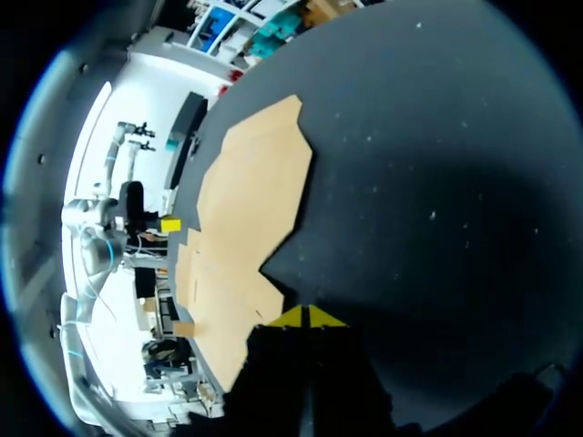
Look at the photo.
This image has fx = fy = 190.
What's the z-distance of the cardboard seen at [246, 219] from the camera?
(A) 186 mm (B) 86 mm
A
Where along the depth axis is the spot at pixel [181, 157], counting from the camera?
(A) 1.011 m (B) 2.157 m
A
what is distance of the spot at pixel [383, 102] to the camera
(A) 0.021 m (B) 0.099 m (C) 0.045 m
B
